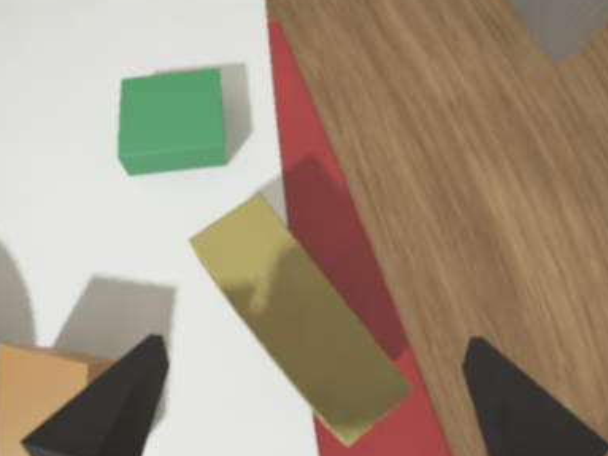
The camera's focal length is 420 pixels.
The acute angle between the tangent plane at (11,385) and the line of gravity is 90 degrees.
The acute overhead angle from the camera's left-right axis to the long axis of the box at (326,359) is 52 degrees.
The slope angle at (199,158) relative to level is 90 degrees.
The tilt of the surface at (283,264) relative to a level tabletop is 0 degrees.
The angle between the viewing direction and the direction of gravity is 18 degrees.
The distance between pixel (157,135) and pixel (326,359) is 6 in.
